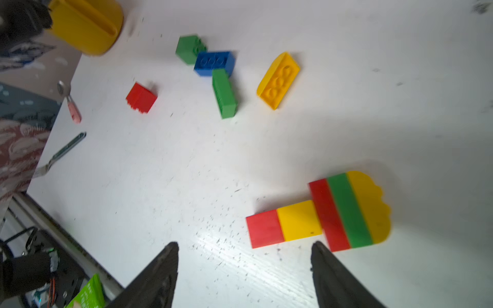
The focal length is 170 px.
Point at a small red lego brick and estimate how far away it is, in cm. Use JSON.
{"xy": [141, 98], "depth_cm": 32.8}
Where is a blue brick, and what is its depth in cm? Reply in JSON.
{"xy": [209, 61], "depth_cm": 28.6}
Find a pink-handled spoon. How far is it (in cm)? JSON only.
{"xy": [64, 88], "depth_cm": 49.8}
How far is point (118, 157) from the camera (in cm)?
35.8
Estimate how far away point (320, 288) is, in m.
0.085
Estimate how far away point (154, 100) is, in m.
0.347
